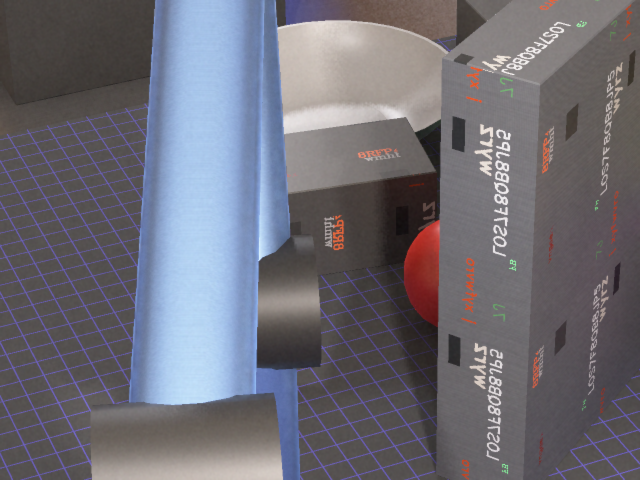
Query: Find the distance between the spot at pixel x=583, y=319 and the box near x=360, y=192. Tell me briefly.
Result: About 0.23 m.
Query: Depth order question: does the box near x=360, y=192 come after the spot at pixel x=520, y=246 going away from the camera? Return a boolean.
Result: true
Query: The spot at pixel x=342, y=247 or the spot at pixel x=464, y=143, which one's closer? Answer in a sentence.
Result: It's the spot at pixel x=464, y=143.
Query: From this vantage point, how far off is the spot at pixel x=6, y=466? Tell me briefly.
Result: Around 1.24 m.
Query: Estimate the distance between the camera and the spot at pixel x=401, y=175. Answer in a sentence.
Result: Its depth is about 1.38 m.
